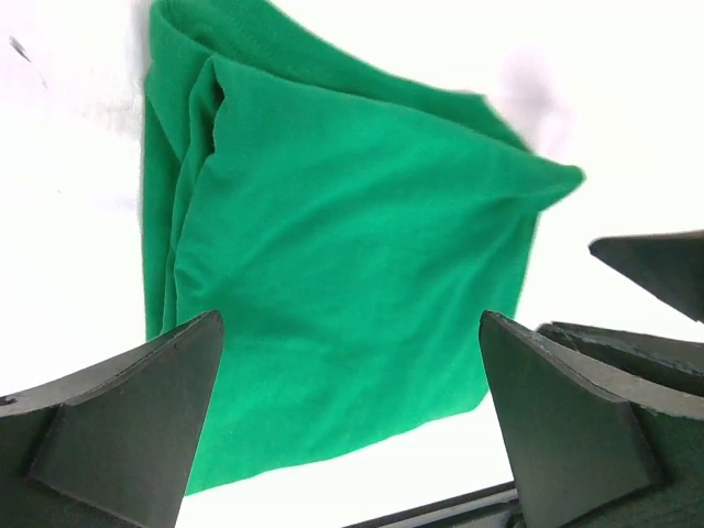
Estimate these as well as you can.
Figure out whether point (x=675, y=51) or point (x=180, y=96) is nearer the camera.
point (x=180, y=96)

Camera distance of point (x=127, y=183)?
17.1 cm

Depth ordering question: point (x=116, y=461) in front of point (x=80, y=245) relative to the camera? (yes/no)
yes

